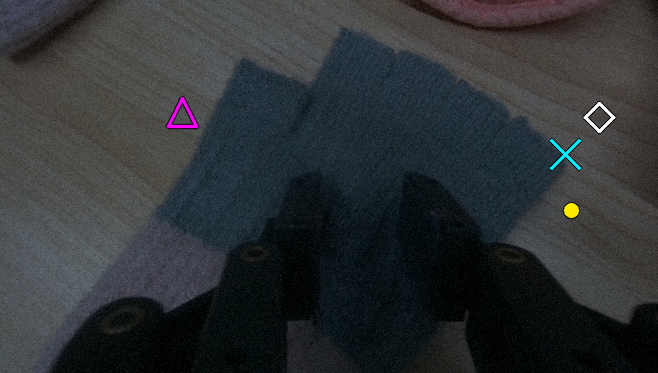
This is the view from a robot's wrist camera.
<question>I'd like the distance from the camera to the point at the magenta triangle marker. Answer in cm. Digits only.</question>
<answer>13.1</answer>
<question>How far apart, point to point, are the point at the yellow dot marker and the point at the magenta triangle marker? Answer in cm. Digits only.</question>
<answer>14.8</answer>
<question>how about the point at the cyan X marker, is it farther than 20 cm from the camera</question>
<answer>No</answer>
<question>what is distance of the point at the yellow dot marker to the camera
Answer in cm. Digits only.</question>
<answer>11.7</answer>
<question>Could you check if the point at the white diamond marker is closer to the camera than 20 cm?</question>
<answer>Yes</answer>
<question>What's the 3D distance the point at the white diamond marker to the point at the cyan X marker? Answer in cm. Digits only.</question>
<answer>2.3</answer>
